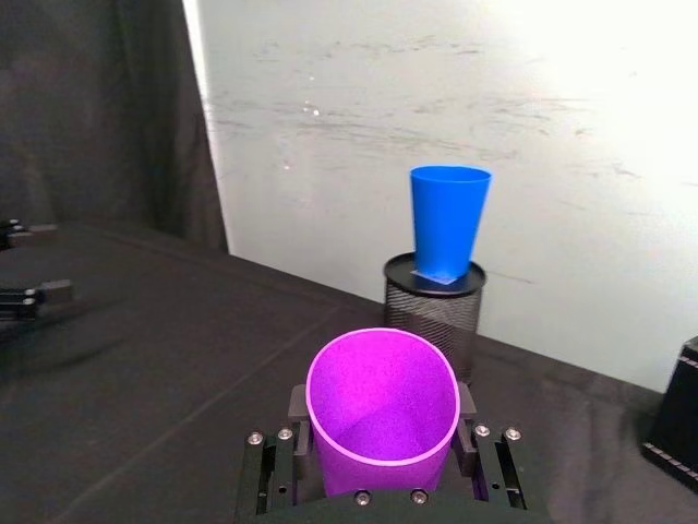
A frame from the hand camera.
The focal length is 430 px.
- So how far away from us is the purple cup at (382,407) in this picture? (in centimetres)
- around 17.0 centimeters
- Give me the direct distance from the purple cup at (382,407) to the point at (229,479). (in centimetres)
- around 16.9 centimeters
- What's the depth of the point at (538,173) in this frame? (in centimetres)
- around 60.5 centimeters
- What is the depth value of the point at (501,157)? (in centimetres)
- around 62.8 centimeters
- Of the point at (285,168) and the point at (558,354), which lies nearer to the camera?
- the point at (558,354)
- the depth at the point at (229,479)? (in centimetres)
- around 28.2 centimeters
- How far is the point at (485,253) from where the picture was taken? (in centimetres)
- around 69.5 centimeters
